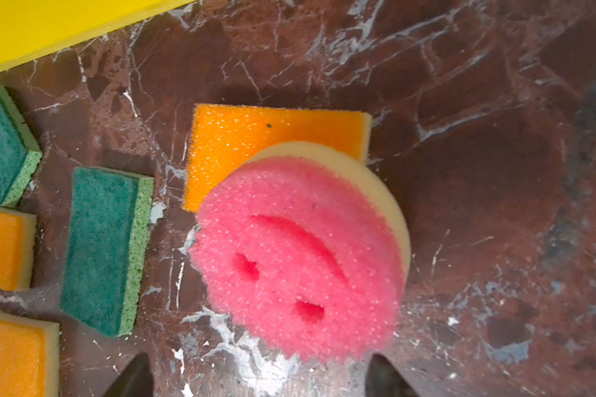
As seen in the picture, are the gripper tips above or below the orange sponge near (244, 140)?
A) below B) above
A) below
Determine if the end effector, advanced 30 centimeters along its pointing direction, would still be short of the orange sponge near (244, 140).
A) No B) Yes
A) No
